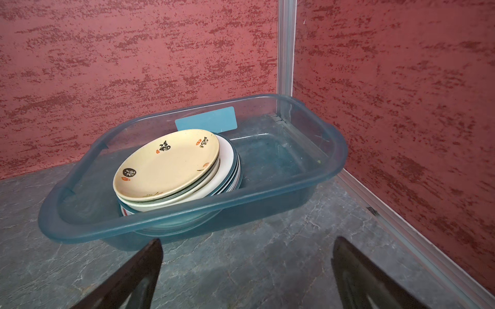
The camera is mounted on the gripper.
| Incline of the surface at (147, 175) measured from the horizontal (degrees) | 7 |
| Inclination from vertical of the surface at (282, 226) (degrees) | 90 |
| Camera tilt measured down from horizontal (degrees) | 36 |
